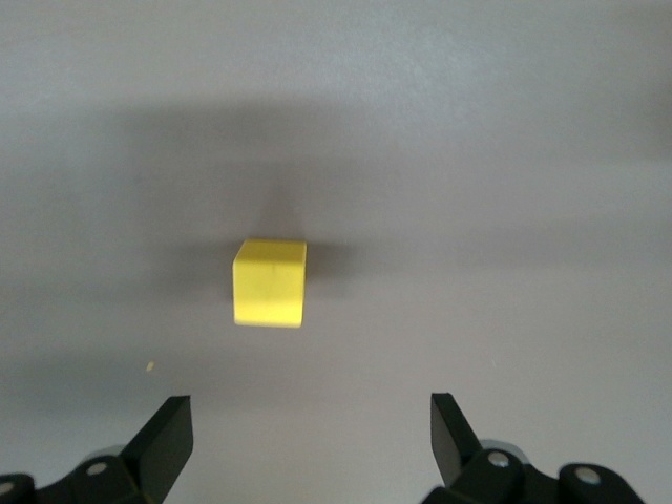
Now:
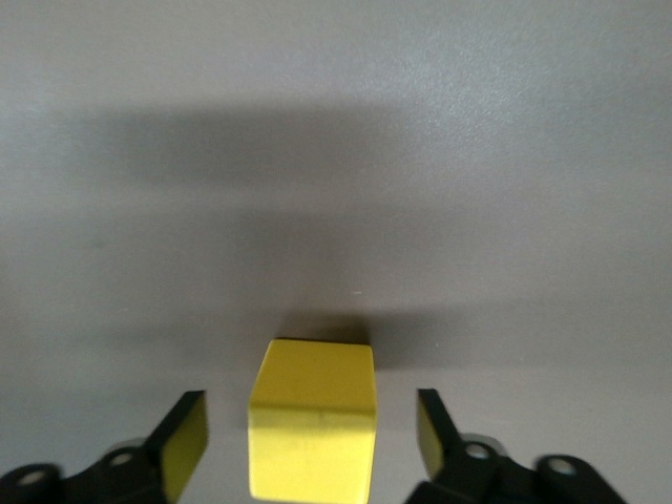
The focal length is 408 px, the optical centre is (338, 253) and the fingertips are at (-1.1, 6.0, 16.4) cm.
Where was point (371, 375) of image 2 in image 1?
[303, 251]
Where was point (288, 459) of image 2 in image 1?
[255, 294]
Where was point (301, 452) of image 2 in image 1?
[263, 291]
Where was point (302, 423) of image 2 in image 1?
[263, 272]
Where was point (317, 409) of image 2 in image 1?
[271, 263]
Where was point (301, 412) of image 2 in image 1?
[263, 266]
